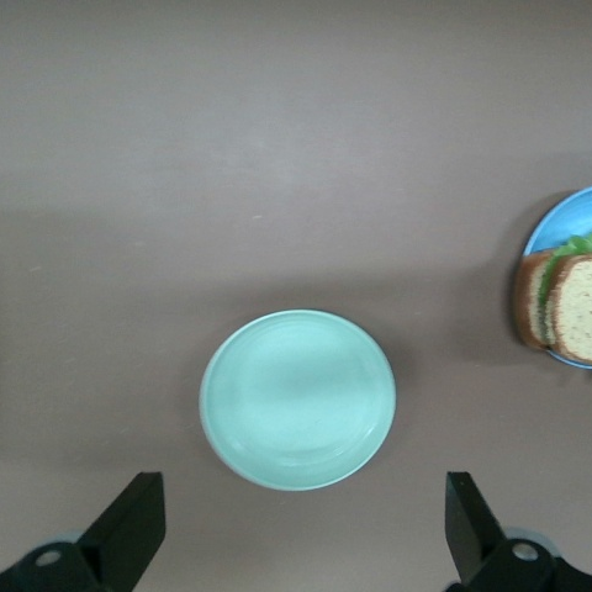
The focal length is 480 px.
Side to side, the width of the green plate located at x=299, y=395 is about 8.0 in.
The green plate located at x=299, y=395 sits 20.2 in from the camera.
